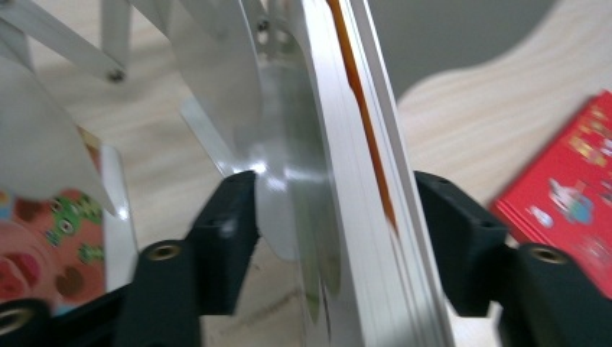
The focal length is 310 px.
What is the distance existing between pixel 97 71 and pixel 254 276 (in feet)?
0.465

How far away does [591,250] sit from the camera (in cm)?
19.9

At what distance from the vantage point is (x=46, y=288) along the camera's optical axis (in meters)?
0.132

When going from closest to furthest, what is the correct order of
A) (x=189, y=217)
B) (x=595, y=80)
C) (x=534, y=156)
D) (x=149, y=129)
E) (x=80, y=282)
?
(x=80, y=282) → (x=189, y=217) → (x=149, y=129) → (x=534, y=156) → (x=595, y=80)

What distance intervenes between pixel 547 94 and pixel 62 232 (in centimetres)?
36.5

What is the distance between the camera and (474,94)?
0.262 metres

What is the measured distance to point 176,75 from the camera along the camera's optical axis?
231 millimetres

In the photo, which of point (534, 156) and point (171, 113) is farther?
point (534, 156)

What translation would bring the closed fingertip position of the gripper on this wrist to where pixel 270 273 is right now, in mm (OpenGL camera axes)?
(-30, -50, -66)

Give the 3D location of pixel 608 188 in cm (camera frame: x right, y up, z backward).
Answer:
(21.6, -1.1, -22.3)

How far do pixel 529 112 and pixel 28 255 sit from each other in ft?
1.117

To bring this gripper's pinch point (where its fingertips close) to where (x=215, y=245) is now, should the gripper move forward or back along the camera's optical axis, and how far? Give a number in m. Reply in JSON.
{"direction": "back", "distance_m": 0.045}

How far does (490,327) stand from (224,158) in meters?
0.191

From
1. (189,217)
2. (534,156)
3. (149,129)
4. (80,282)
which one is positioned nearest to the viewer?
(80,282)

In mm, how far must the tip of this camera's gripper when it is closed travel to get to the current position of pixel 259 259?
89

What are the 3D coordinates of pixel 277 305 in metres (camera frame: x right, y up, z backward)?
(-0.016, -0.073, -0.173)

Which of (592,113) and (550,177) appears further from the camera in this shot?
(592,113)

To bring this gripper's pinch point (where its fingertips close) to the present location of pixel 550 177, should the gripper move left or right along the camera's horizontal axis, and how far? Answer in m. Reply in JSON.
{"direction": "right", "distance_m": 0.164}

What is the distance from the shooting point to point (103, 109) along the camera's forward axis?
8.34 inches

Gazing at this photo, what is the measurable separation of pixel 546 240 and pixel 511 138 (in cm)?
8.5

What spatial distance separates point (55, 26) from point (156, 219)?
0.106m

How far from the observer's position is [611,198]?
0.219 metres

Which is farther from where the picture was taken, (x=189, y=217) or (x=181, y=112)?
(x=181, y=112)

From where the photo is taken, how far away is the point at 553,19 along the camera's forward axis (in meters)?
0.323

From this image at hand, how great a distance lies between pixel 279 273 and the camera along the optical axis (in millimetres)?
180

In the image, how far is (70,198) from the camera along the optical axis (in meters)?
0.158

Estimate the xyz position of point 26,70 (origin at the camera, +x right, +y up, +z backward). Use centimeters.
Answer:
(-13.4, 4.9, -14.9)
